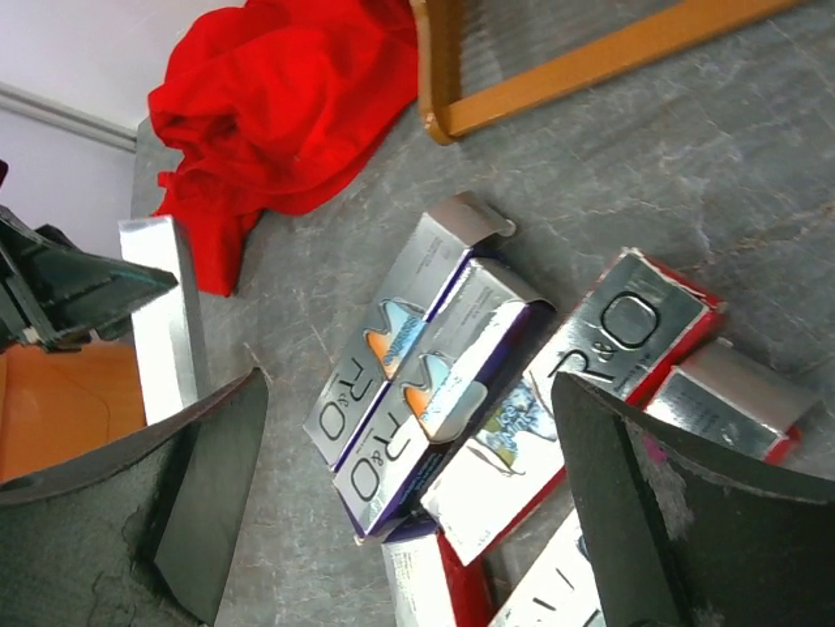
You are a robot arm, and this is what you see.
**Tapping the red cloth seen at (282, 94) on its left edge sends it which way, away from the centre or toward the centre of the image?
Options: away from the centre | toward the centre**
toward the centre

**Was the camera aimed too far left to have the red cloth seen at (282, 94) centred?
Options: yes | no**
no

